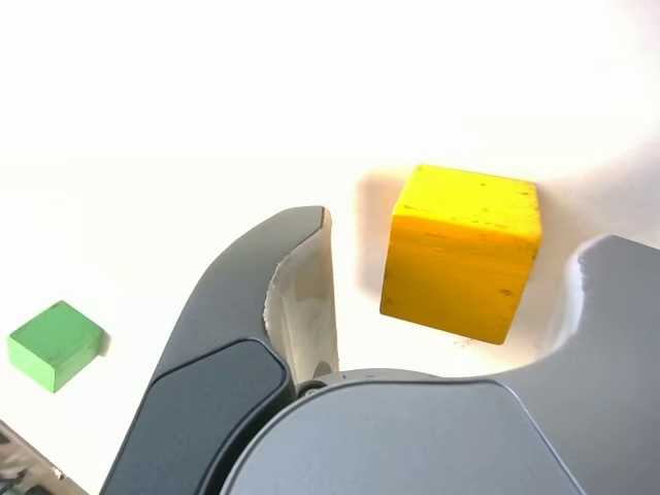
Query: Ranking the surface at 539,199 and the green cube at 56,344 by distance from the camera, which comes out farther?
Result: green cube at 56,344
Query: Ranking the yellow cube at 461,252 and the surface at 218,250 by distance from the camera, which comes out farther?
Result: surface at 218,250
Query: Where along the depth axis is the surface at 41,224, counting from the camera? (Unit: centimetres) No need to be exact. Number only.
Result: 26
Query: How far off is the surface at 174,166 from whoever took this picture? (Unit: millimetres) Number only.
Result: 192
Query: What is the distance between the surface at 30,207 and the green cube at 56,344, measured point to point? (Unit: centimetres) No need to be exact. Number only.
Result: 9
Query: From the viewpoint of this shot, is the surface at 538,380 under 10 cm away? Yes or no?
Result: Yes.
